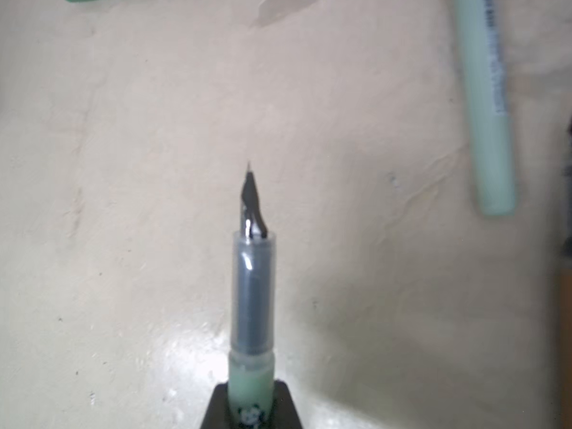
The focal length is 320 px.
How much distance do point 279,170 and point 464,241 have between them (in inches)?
2.83

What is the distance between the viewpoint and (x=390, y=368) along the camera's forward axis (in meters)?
0.12

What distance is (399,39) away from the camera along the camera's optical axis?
12.9 cm

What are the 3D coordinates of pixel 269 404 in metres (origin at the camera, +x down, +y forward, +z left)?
(0.043, 0.078, 0.005)

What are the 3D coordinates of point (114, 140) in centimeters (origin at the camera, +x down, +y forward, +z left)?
(-3.6, 16.1, 9.1)

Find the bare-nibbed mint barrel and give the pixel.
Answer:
[252,287]

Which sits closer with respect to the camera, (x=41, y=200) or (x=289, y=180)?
(x=289, y=180)

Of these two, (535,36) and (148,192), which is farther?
(148,192)

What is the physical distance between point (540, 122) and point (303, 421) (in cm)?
13.1

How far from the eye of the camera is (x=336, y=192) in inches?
5.18

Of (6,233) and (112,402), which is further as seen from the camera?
(6,233)

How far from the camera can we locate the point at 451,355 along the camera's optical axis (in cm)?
11.9

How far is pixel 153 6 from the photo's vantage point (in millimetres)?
160

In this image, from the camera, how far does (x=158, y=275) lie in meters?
0.15

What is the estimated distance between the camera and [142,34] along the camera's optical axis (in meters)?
0.16

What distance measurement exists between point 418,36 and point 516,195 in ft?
0.21

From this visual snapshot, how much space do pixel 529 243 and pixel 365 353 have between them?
6.4 centimetres

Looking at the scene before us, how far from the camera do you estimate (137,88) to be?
0.522 feet
